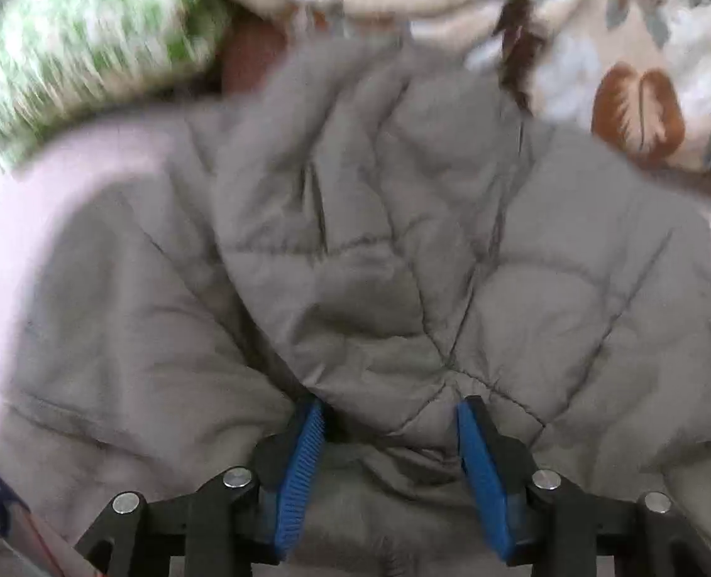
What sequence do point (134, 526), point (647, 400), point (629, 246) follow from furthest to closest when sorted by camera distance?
1. point (629, 246)
2. point (647, 400)
3. point (134, 526)

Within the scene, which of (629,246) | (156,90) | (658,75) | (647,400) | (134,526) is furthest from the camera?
(156,90)

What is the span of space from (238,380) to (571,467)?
12.3 centimetres

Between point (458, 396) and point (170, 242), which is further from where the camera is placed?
point (170, 242)

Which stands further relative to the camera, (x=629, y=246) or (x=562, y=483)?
(x=629, y=246)

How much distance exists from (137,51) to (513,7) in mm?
364

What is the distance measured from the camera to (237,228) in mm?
126

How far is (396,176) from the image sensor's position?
5.64 inches

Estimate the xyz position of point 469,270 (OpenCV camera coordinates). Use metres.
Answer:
(0.044, -0.007, 0.145)

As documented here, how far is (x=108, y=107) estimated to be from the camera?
0.387 m

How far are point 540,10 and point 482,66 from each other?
3.68 inches

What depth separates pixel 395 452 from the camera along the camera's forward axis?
0.422 feet

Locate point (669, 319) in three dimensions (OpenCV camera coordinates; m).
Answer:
(0.123, 0.011, 0.115)

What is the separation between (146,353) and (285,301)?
2.26 inches

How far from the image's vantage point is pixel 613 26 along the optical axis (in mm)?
270

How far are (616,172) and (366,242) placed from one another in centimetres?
13.4

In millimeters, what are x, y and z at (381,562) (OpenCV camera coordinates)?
(7, 97, 113)

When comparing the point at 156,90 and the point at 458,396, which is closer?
the point at 458,396

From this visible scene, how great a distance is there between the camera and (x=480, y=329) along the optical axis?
0.134 metres

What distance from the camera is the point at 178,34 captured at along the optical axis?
0.272 m

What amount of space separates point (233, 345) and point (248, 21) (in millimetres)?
377

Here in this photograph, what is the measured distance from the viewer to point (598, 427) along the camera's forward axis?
0.364ft

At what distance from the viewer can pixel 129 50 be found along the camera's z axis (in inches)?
10.84
